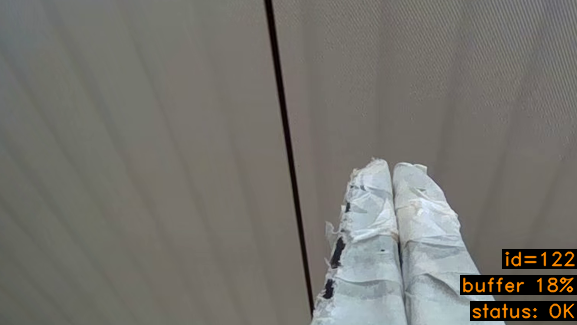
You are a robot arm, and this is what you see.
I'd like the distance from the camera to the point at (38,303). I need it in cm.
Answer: 58.2 cm
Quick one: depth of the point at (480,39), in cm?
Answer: 26.4 cm
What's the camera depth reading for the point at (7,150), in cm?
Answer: 39.1 cm
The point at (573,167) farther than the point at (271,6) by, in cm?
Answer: 4.5 cm
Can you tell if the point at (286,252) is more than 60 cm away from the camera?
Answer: No
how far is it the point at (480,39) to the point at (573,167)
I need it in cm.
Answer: 12.8 cm
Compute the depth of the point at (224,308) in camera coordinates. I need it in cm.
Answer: 53.6 cm
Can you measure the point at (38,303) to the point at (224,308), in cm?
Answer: 21.5 cm
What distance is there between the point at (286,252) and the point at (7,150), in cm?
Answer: 22.5 cm
